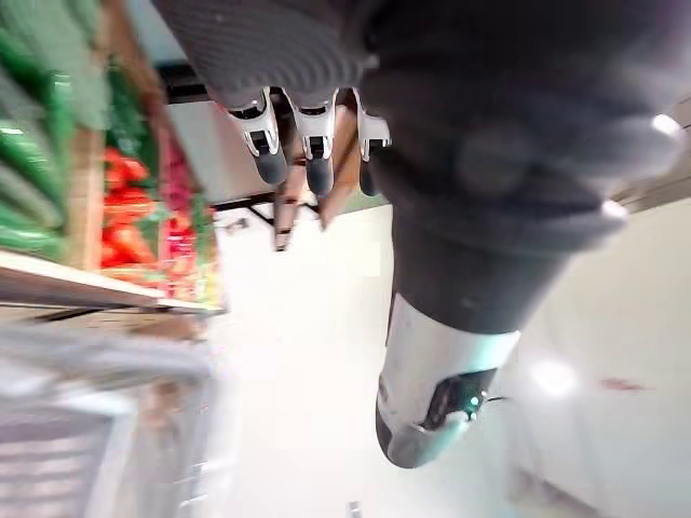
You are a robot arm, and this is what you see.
1. the point at (549, 250) further than 20 cm from cam
True or false?
False
2. What's the distance to the point at (385, 136) from the camera position, in cm? Tell me briefly.
14.0 cm from the camera.
3. How far is the point at (371, 41) located from the point at (633, 298), in cm? Tell me briefly.
About 185.7 cm apart.
4. What is the distance between the camera and the point at (646, 317), in cm? Tell me briefly.
Roughly 140.1 cm from the viewpoint.
5. Depth order question: does the point at (439, 396) come after the point at (633, 298) going away from the camera? True or false?
False
6. From the camera, how far is the point at (476, 204), in cm? Tell me briefly.
Maybe 6.2 cm.
